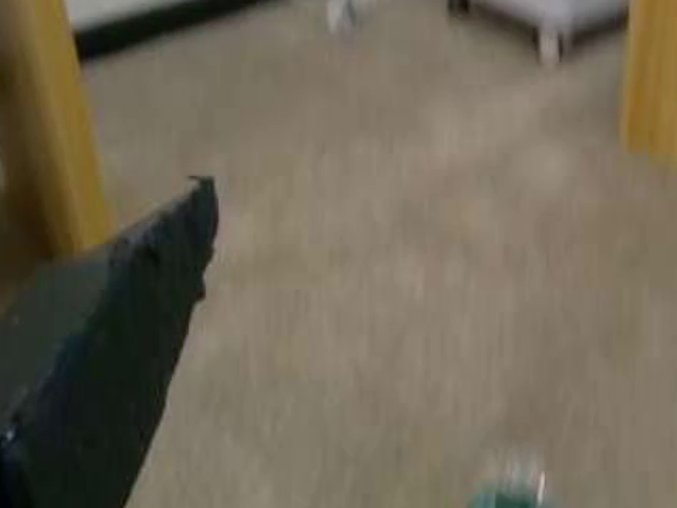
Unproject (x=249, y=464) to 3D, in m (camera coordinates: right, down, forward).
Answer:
(-0.075, 0.137, 0.635)

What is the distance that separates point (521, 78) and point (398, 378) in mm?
608

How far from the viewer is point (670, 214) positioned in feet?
2.692

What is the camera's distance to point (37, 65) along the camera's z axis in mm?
606

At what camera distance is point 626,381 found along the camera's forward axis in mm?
638

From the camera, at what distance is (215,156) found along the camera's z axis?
1034mm

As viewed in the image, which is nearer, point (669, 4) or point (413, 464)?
point (413, 464)

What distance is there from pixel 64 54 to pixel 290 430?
0.306 metres

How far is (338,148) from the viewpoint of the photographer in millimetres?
1021

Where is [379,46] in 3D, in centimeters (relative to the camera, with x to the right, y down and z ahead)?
(7.9, -29.3, 129.1)

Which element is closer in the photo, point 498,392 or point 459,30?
point 498,392

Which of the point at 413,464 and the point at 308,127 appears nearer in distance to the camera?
the point at 413,464

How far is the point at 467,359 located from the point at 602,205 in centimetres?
29.3

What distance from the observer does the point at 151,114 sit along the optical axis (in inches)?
45.18

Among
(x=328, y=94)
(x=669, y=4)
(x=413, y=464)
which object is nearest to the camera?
(x=413, y=464)

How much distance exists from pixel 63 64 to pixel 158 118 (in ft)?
1.760

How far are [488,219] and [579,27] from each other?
0.464 meters

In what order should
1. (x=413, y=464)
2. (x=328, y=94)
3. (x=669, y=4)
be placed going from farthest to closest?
(x=328, y=94) > (x=669, y=4) > (x=413, y=464)

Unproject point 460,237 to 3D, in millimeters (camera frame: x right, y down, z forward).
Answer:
(149, -16, 834)

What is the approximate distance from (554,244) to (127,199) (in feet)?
1.833

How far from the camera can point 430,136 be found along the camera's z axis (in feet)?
3.337

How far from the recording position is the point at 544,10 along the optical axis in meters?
1.139

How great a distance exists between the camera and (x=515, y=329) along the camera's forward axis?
2.325 ft
